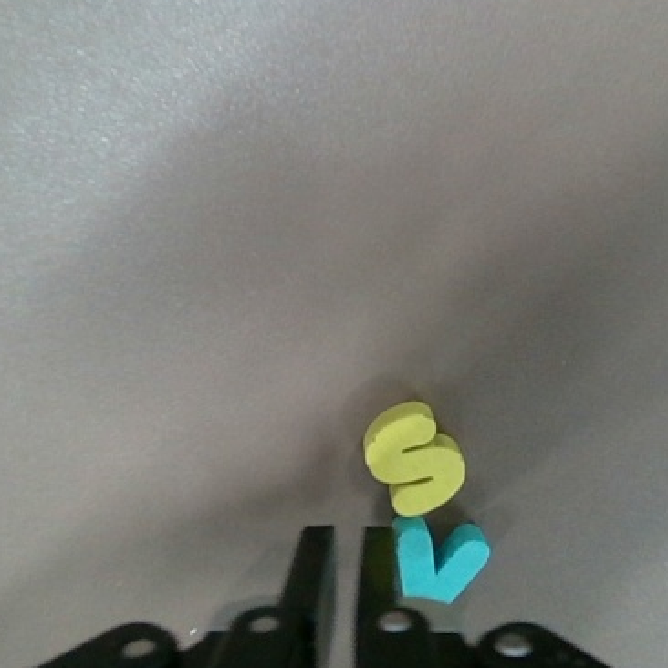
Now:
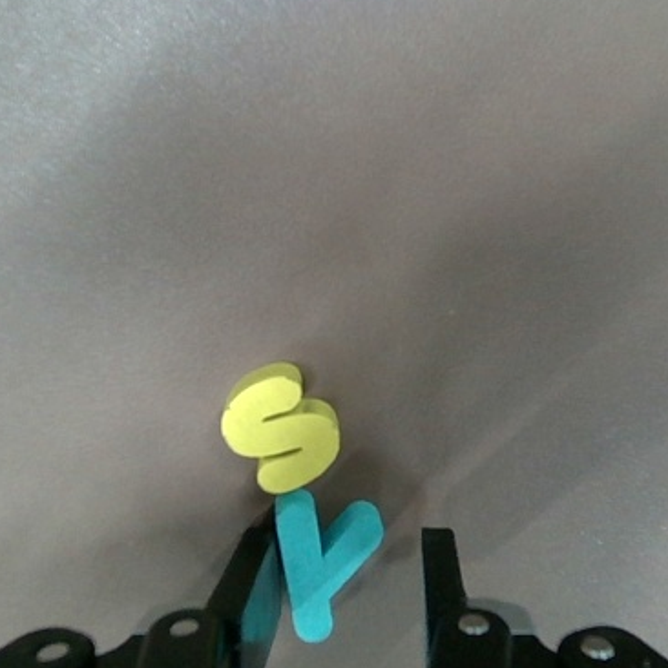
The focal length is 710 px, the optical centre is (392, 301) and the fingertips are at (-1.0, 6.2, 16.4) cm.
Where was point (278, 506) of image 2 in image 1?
[398, 527]
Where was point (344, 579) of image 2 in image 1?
[454, 594]
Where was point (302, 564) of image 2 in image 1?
[419, 580]
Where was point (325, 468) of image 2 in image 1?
[451, 495]
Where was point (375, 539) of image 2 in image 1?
[481, 559]
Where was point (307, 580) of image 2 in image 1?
[423, 594]
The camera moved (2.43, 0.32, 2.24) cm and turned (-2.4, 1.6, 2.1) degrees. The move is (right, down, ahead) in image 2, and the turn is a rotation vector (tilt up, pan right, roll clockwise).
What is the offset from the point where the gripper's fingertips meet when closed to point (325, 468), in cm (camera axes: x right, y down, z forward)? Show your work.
Same point in image 1: (451, 495)
Lens distortion: small
Without the rotation = (451, 495) rotated by (2.4, -1.6, -2.1) degrees = (437, 461)
Shift in x = 437 - 325 = 112 px
Pixels from centre = 437 - 392 = 45 px
Depth = (focal length * move right - pixels from centre * move ahead) / shift = (710 * 2.43 - 45 * 2.24) / 112 = (1725.3 - 100.8) / 112 = 1624.5 / 112 = 14.5 cm
Right of the camera = (x - centre x) * depth / focal length = (325 - 392) * 14.5 / 710 = -1.4 cm
Down from the camera = (y - centre y) * depth / focal length = (468 - 301) * 14.5 / 710 = 3.4 cm
From the fingertips = (right, down, depth) - fingertips = (-1.4, 3.4, 14.5) - (-1.0, 6.2, 16.4) = (-0.4, -2.8, -1.9) cm
Between the fingers? no
